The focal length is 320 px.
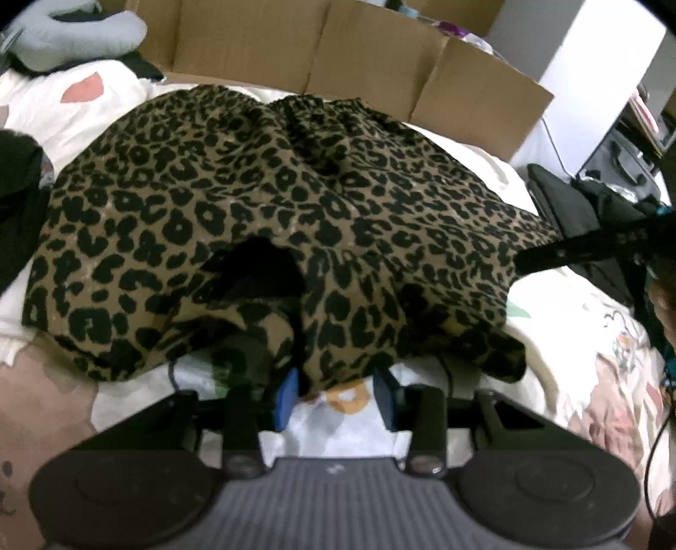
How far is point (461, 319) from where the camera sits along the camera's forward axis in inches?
6.92

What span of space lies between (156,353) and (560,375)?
326 millimetres

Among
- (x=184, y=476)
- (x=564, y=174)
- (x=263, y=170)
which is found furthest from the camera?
(x=564, y=174)

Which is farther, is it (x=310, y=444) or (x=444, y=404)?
(x=310, y=444)

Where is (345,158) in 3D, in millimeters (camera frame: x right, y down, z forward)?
(9, -127, 265)

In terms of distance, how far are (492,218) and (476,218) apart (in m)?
0.03

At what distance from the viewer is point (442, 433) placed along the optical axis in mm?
69

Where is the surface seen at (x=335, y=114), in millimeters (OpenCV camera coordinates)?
(0, -220, 326)

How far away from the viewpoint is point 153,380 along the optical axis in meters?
0.15

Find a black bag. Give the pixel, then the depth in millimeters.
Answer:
(566, 211), 443 millimeters

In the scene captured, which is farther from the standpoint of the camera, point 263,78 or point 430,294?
point 263,78

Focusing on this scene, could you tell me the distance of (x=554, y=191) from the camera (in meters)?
0.47

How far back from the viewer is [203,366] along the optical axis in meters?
0.16

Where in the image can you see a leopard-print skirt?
[270,203]

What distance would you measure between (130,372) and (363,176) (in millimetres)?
231

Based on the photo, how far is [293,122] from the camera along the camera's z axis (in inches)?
11.80

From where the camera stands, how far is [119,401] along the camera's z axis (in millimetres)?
133

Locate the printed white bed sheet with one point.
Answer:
[562, 321]

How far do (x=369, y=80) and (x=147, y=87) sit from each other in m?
0.39

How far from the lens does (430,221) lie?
0.865ft
